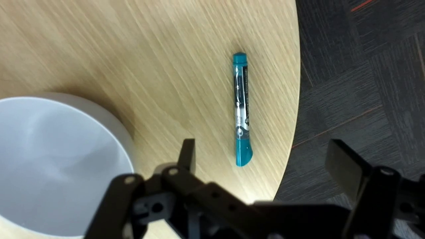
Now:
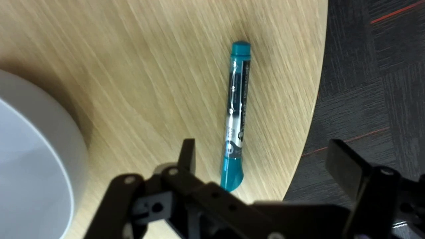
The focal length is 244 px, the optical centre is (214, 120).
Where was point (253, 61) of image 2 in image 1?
[249, 65]
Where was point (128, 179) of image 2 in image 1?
on the gripper
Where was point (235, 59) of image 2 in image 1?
[236, 66]
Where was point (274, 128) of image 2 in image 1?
[271, 113]
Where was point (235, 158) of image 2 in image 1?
[245, 139]
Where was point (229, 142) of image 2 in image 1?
[239, 127]
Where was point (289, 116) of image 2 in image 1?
[281, 102]
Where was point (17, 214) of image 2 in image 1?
[84, 203]
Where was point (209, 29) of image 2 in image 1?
[214, 46]
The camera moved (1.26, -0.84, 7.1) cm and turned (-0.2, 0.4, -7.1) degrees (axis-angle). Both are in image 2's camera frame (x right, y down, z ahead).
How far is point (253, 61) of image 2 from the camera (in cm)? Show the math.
Same point in image 1: (249, 65)
Lens distortion: small
Corrected for the turn = (249, 65) rotated by (0.2, -0.4, 7.1) degrees = (254, 69)
Parallax in y = 69 - 61 = 8 px, too small to triangulate
Depth ≈ 19.5 cm
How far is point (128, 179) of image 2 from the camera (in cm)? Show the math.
Same point in image 1: it moves with the camera, so can't triangulate
Depth ≈ 10.6 cm
